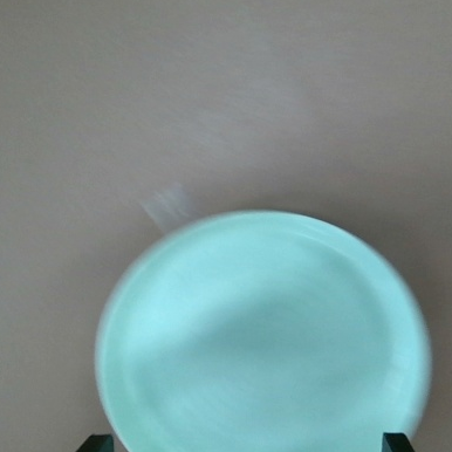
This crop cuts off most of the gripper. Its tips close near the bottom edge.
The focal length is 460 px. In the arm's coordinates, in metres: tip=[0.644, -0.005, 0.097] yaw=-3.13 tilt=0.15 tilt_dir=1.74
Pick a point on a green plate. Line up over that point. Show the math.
Green plate: pixel (262, 363)
Where the gripper would land: (254, 335)
Gap right in the picture ≈ 0.005 m
Gap up in the picture ≈ -0.018 m
Picture right, in the arm's axes = (cos(yaw), sin(yaw)) = (cos(-3.13), sin(-3.13)) = (-1.000, -0.012)
Picture up, in the arm's axes = (-sin(yaw), cos(yaw)) = (0.012, -1.000)
Move = gap right × picture right + gap up × picture up = 0.005 × (-1.000, -0.012) + (-0.018) × (0.012, -1.000) = (-0.005, 0.018) m
New position = tip + move = (0.644, -0.005) + (-0.005, 0.018) = (0.639, 0.013) m
Distance to move = √((-0.005)² + 0.018²) = 0.019 m
Already lined up (within 0.02 m)? 0.019 < 0.02, so yes
